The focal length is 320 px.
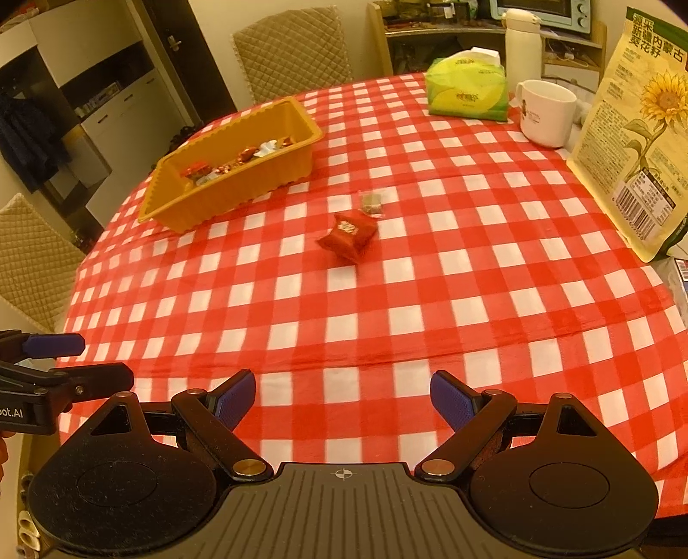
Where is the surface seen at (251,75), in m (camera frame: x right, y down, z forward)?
(-0.366, -0.885, 1.025)

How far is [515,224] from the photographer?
29.6 centimetres

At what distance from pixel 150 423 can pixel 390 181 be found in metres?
0.360

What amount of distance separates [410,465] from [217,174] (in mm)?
470

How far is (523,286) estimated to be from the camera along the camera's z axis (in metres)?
0.257

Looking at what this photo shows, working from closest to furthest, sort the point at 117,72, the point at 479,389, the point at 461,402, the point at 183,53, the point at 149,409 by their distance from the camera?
the point at 149,409, the point at 461,402, the point at 479,389, the point at 117,72, the point at 183,53

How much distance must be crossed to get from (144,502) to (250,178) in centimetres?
40.6

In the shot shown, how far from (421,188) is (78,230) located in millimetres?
2504

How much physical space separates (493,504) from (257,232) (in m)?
0.376

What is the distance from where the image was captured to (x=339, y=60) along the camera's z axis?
1001 millimetres

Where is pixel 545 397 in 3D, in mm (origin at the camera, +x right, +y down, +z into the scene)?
(153, 76, 201)

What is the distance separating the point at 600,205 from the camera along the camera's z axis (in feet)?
0.927

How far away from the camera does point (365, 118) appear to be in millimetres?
493

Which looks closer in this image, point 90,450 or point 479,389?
point 90,450

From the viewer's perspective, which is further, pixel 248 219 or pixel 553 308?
pixel 248 219

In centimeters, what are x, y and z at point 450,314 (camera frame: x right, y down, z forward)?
(9.0, 1.4, 26.0)

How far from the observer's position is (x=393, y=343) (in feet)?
0.841

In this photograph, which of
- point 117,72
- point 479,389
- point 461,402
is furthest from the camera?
point 117,72

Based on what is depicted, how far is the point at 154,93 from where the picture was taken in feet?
7.022

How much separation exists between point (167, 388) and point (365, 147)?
40.6 centimetres

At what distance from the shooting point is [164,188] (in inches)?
17.51

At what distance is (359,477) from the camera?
5.5cm

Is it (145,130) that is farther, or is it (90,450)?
(145,130)
